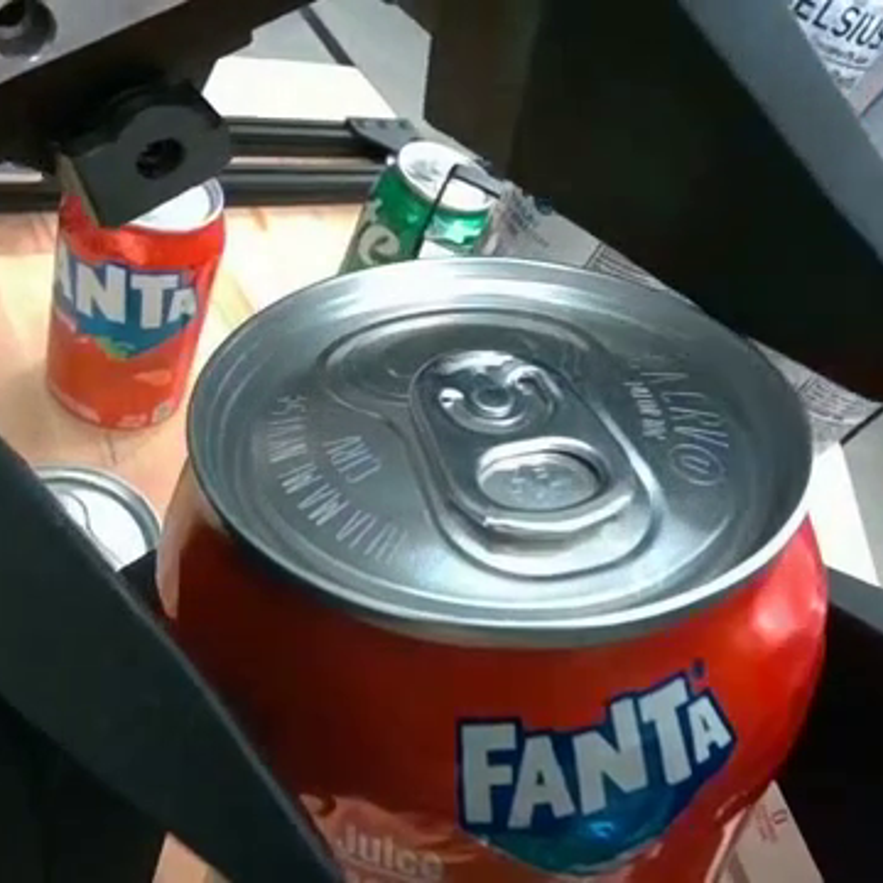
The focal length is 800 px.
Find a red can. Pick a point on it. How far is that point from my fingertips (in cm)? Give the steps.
Where the fingertips would meet: at (488, 568), depth ≈ 10.9 cm
Red can: at (138, 268), depth ≈ 30.5 cm
Forward = object depth - fingertip depth = 30.5 - 10.9 = 19.6 cm
Right of the fingertips ≈ -11.5 cm
Down from the fingertips ≈ -8.1 cm
Straight-line distance = sqrt(forward^2 + right^2 + down^2) = sqrt(19.6^2 + (-11.5)^2 + (-8.1)^2) = 24.1 cm
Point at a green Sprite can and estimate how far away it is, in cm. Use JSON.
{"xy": [428, 209], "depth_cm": 38.8}
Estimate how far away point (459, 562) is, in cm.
6.8
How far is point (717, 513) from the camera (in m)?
0.072
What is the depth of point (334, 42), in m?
2.586
